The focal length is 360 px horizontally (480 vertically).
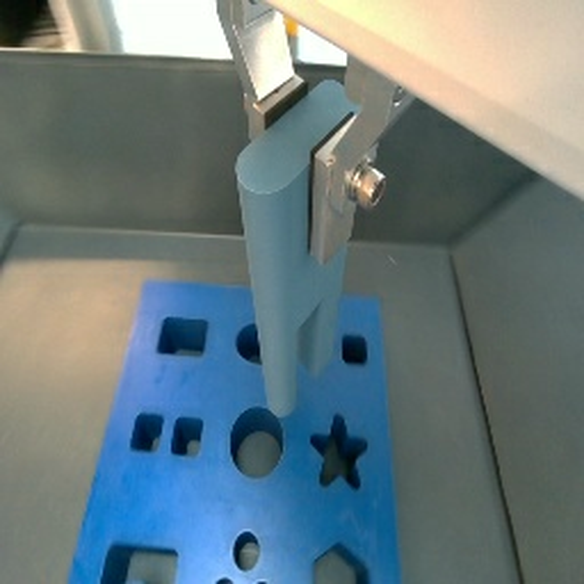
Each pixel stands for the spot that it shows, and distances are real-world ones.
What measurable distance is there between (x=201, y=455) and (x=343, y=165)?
223 millimetres

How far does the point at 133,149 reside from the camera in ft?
1.238

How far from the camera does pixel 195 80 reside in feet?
1.104

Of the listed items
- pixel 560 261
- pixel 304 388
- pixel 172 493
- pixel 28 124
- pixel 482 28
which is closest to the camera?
pixel 482 28

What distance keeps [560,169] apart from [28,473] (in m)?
0.401

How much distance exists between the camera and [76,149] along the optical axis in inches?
14.91

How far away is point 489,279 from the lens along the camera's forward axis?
38.1 cm

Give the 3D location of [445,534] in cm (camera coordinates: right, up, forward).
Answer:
(13.8, -15.7, 30.3)

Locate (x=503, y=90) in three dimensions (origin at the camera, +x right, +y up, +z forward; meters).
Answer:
(0.038, 0.027, 0.062)

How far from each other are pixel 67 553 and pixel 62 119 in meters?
0.306

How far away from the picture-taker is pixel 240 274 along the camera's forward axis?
1.353ft

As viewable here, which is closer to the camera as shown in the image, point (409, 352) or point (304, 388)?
point (304, 388)

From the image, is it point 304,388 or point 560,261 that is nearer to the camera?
point 304,388

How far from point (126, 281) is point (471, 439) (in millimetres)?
383

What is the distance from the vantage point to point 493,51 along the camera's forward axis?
6.2 centimetres

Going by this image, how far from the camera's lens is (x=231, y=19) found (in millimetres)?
111

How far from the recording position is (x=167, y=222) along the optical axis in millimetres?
430

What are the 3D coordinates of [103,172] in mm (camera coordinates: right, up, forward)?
(-202, 100, 394)

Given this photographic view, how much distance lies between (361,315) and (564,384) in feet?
0.573

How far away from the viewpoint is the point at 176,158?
1.257 feet

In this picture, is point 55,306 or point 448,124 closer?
point 448,124

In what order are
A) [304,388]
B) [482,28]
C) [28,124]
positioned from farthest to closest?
[28,124] → [304,388] → [482,28]

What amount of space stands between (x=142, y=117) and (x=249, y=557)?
0.324 m
